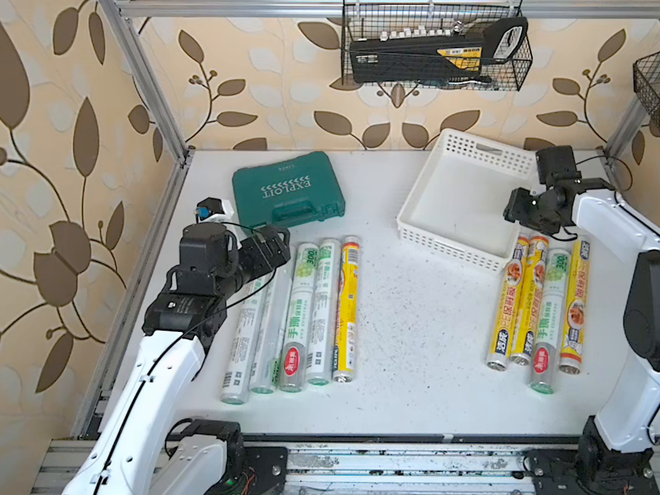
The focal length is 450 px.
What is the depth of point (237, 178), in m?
1.119
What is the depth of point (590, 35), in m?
0.990
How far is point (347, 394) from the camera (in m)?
0.843
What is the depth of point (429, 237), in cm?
98.5
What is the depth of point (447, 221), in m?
1.074
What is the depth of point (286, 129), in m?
1.206
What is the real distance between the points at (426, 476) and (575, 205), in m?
0.515
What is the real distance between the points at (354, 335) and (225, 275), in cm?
34.1
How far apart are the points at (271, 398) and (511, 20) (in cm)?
82.4
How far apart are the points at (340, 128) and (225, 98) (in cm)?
29.9
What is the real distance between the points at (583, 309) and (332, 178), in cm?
61.9
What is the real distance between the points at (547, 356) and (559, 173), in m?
0.338
